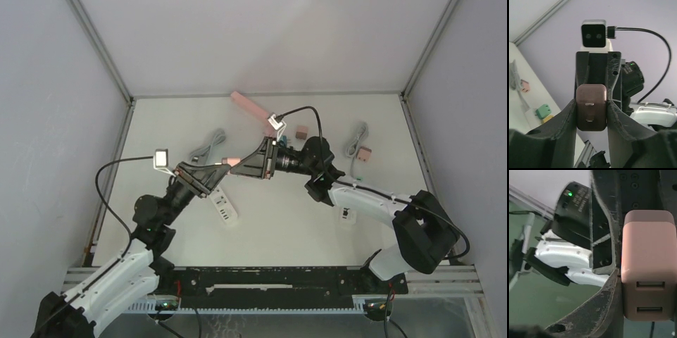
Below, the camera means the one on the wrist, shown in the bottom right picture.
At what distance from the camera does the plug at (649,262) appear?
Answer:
The camera is 0.111 meters from the plug at (649,262).
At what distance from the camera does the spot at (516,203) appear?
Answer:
The camera is 0.794 meters from the spot at (516,203).
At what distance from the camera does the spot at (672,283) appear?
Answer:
The camera is 0.112 meters from the spot at (672,283).
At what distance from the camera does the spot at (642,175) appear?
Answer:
The camera is 0.222 meters from the spot at (642,175).
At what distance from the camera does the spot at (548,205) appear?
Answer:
The camera is 0.800 meters from the spot at (548,205).
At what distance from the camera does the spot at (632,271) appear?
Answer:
The camera is 0.111 meters from the spot at (632,271).
